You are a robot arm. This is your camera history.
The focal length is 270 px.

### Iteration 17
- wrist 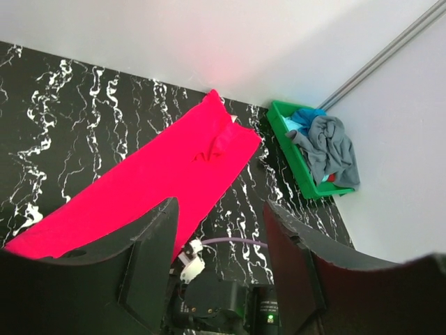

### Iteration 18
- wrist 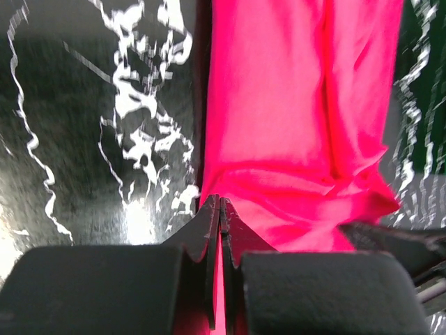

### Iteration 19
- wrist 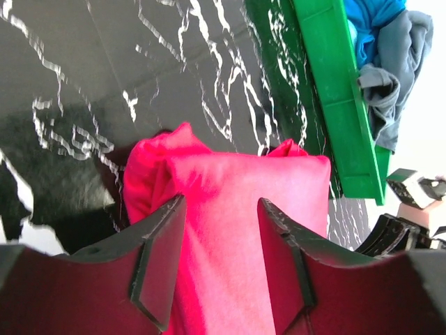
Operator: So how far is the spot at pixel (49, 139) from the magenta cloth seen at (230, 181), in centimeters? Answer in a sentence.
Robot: A string stretched from the spot at pixel (49, 139) to the magenta cloth seen at (230, 181) would measure 9.9 cm.
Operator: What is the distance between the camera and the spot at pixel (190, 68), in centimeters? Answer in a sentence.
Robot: The distance between the camera and the spot at pixel (190, 68) comes out to 19.3 cm.
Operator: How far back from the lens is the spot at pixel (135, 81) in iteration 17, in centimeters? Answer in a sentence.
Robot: The distance between the lens and the spot at pixel (135, 81) in iteration 17 is 74.1 cm.
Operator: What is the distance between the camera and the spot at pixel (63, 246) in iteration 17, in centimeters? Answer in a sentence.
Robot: The image puts the spot at pixel (63, 246) in iteration 17 at a depth of 46.0 cm.
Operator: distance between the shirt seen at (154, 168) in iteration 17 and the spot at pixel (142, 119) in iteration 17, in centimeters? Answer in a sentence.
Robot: The distance from the shirt seen at (154, 168) in iteration 17 to the spot at pixel (142, 119) in iteration 17 is 14.4 cm.
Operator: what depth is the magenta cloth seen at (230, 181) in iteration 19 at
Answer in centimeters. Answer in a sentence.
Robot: Looking through the camera, the magenta cloth seen at (230, 181) in iteration 19 is about 17.1 cm away.
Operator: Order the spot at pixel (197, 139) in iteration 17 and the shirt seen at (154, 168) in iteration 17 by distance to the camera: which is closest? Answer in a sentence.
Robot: Out of the spot at pixel (197, 139) in iteration 17 and the shirt seen at (154, 168) in iteration 17, closest to the camera is the shirt seen at (154, 168) in iteration 17.
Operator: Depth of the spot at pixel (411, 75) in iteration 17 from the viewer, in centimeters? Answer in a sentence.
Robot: The image puts the spot at pixel (411, 75) in iteration 17 at a depth of 82.3 cm.
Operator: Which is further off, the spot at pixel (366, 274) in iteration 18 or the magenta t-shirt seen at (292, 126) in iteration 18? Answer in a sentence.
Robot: Looking at the spot at pixel (366, 274) in iteration 18 and the magenta t-shirt seen at (292, 126) in iteration 18, the one further back is the magenta t-shirt seen at (292, 126) in iteration 18.
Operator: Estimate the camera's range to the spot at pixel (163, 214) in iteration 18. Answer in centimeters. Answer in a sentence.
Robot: From the lens, the spot at pixel (163, 214) in iteration 18 is about 20.7 cm away.
